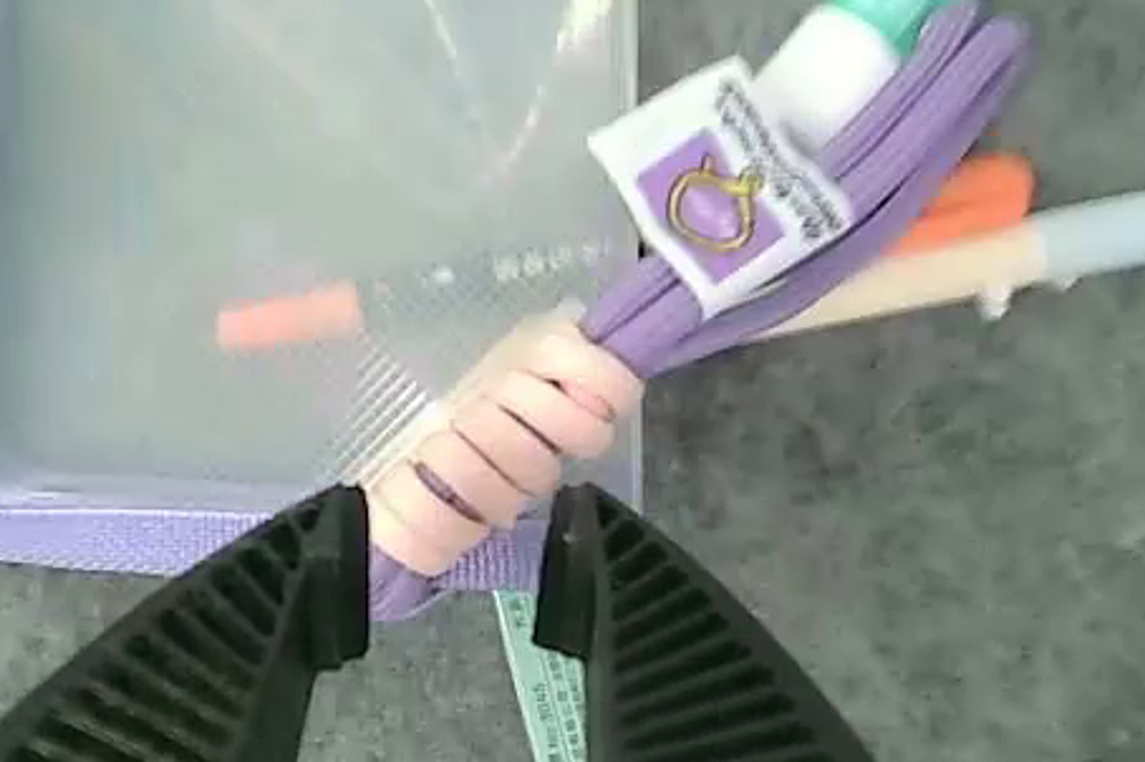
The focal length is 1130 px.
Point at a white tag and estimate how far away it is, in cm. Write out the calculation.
Location: (720, 187)
Edge pixels: (661, 94), (781, 271)
Size in the image = √((781 − 661)² + (271 − 94)²) = 214 px
Real size ≈ 3.0 cm
Depth = focal length × real size ÷ size in the image = 1130 × 3.0 ÷ 214 = 15.8 cm
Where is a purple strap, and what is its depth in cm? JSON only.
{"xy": [909, 137], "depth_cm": 16.9}
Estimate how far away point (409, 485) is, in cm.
14.8
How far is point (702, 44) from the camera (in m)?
0.21
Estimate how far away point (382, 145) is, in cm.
20.9
